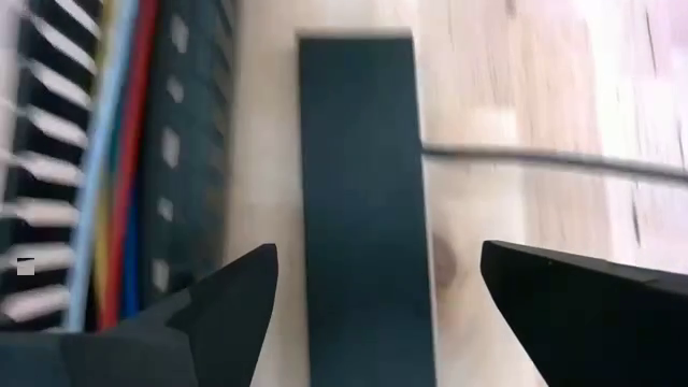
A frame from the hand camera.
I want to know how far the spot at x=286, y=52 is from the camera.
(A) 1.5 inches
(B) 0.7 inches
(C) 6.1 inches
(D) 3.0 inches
C
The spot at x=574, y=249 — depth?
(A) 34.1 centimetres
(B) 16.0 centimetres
B
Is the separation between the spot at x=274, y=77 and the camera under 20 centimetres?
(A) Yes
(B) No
A
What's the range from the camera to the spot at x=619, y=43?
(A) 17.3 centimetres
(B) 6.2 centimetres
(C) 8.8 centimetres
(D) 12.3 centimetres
A
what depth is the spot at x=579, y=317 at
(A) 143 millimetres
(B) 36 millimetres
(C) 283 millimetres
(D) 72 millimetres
D
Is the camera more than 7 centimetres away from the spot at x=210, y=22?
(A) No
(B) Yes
B
